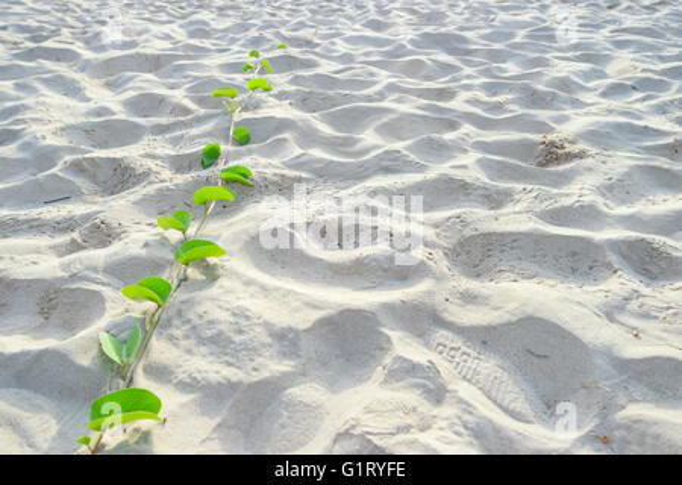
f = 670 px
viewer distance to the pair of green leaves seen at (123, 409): 81 centimeters
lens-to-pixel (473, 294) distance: 106 centimeters
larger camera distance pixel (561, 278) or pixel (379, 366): pixel (561, 278)
